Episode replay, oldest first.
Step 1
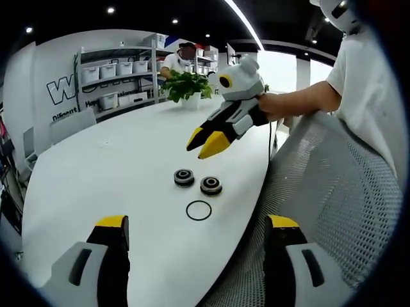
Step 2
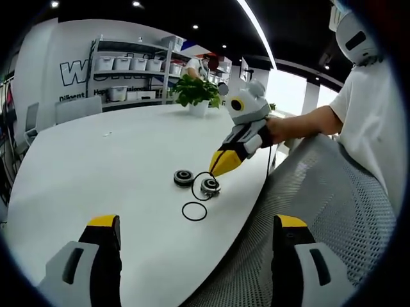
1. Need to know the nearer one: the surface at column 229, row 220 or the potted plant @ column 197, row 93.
surface at column 229, row 220
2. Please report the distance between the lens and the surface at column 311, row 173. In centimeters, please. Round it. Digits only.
20
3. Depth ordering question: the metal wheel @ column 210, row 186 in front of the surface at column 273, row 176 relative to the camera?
Yes
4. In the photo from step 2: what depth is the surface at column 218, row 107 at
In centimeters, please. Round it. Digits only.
85
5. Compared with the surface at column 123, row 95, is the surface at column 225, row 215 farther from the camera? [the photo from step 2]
No
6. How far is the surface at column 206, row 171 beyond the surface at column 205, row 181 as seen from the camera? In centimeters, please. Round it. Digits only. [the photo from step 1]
5
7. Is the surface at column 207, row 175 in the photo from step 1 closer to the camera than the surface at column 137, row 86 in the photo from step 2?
Yes
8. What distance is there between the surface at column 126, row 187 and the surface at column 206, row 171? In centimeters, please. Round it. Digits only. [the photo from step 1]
19
